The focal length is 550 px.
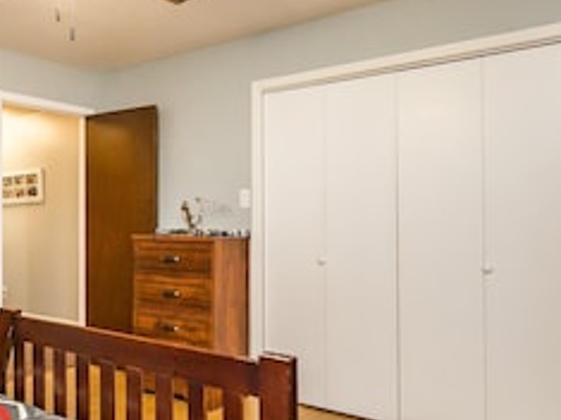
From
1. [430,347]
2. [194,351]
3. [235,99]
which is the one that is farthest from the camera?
[235,99]

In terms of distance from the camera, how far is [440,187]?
3.12 metres

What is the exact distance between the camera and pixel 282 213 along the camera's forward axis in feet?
12.0

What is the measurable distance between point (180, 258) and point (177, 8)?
5.03 feet

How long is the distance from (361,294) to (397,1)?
172 cm

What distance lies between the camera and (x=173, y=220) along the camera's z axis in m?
4.19

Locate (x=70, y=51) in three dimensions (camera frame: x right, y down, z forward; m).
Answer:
(-1.58, -1.18, 3.95)

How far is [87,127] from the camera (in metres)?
4.50

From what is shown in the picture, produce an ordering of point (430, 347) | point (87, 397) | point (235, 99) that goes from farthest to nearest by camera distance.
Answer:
point (235, 99), point (430, 347), point (87, 397)

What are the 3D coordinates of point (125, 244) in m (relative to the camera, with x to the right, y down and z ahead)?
(-1.24, 0.27, 4.23)

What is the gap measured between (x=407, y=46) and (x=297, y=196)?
1108 mm

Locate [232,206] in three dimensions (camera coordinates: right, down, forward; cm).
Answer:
(-37, -3, 389)

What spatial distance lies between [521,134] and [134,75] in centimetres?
289

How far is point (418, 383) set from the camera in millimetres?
3191

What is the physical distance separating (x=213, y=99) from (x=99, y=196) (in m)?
1.30

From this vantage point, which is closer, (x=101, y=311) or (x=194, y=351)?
(x=194, y=351)

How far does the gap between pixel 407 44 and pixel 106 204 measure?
102 inches

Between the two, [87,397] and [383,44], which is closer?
[87,397]

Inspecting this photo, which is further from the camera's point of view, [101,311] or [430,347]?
[101,311]

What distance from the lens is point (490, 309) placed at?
2.99 meters

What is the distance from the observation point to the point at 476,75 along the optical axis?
303 centimetres

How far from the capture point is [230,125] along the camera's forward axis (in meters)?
3.88

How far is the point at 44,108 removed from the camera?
4.09 meters
